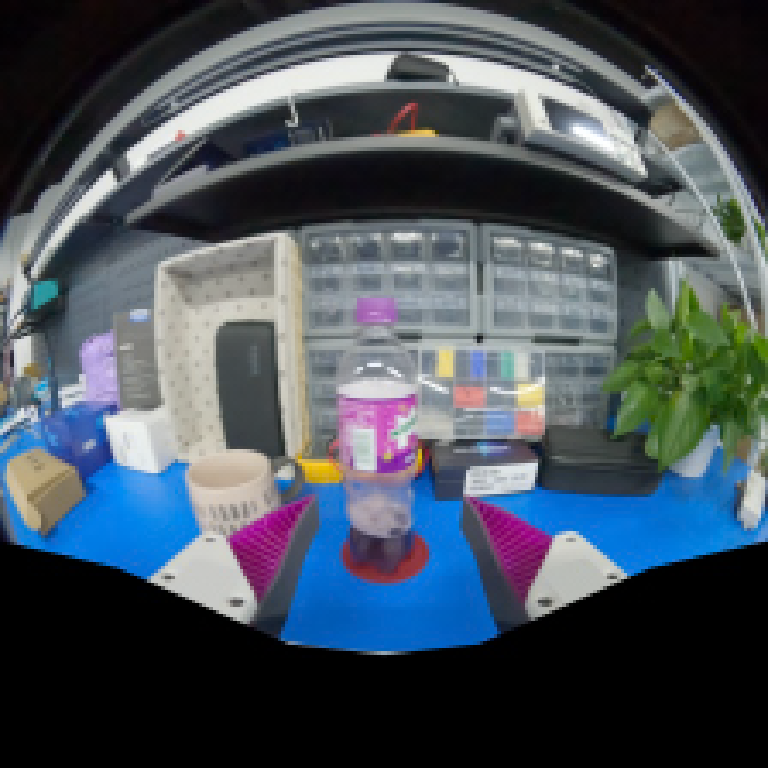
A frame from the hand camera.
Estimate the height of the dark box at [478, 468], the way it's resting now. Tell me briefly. It's 5.3cm tall.
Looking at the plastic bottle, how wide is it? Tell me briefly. Roughly 5.1cm.
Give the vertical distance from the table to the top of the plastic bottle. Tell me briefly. Its top is 23.4cm up.
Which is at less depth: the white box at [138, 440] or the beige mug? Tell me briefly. Going with the beige mug.
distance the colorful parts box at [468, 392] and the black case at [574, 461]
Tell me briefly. 17.8cm or so.
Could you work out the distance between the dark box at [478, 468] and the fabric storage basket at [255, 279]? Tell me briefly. I'd say 43.0cm.
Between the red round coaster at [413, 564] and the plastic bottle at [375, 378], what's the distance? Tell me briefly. About 18.6cm, straight-line.
